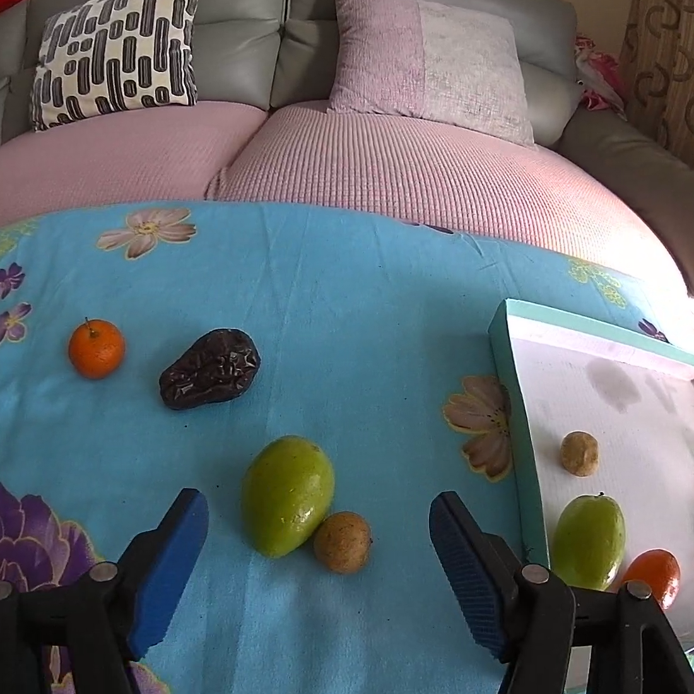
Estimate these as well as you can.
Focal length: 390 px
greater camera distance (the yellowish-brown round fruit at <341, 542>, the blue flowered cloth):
the blue flowered cloth
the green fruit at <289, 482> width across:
47 millimeters
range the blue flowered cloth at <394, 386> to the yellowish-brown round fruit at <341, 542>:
102 millimeters
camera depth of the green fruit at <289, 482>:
148 millimeters
